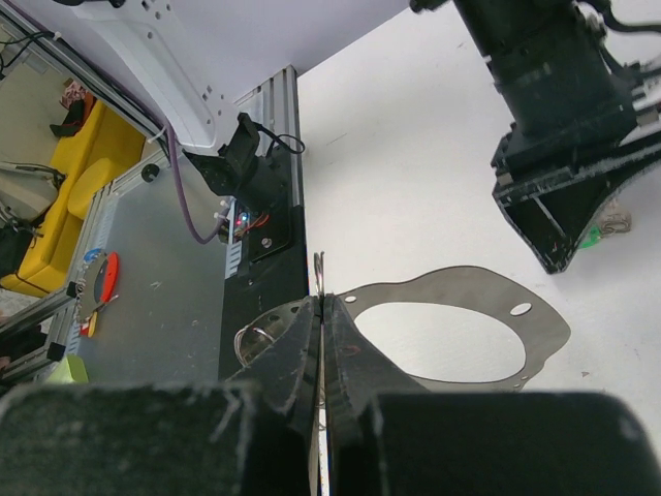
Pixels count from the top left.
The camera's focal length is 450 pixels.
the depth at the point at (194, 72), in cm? Somewhere near 47.5 centimetres.
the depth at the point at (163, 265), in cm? Somewhere near 71.2 centimetres.
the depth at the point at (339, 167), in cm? Somewhere near 58.9 centimetres.
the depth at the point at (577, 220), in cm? Somewhere near 29.0 centimetres.
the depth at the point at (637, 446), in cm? Somewhere near 3.1 centimetres.
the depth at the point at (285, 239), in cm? Somewhere near 56.8 centimetres.
